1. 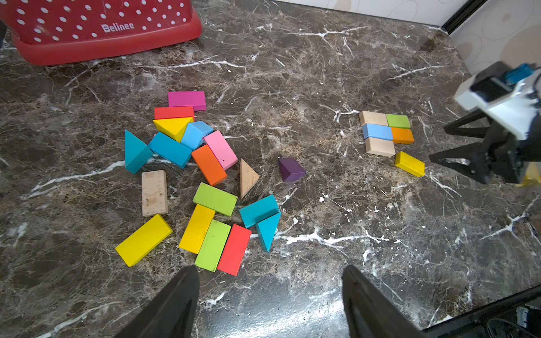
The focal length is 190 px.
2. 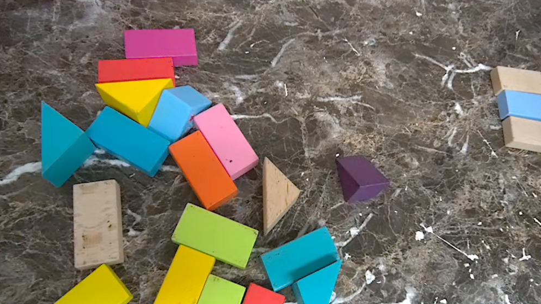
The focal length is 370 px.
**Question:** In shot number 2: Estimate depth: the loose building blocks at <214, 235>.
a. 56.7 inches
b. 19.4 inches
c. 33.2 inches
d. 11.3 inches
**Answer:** d

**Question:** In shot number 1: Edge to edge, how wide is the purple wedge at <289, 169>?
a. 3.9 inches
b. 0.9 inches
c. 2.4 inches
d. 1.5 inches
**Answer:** d

